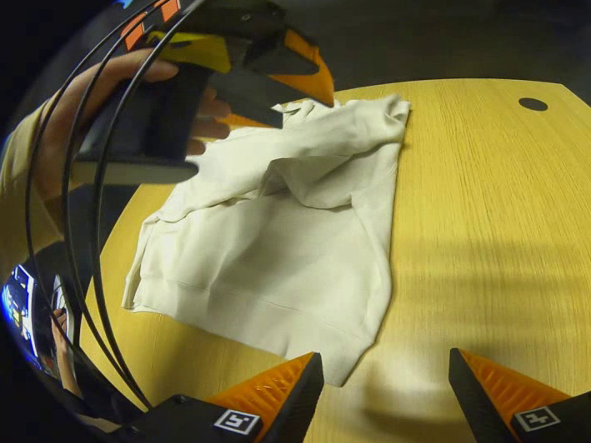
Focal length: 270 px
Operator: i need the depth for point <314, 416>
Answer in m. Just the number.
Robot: 0.171
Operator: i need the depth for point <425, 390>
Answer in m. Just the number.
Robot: 0.145
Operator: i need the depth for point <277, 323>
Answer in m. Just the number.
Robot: 0.236
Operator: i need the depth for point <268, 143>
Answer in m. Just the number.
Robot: 0.477
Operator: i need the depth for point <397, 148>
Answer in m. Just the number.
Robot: 0.313
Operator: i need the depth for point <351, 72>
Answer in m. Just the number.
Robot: 0.504
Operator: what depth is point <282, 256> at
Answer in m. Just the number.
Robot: 0.282
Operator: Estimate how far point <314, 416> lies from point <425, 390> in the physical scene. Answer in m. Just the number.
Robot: 0.099
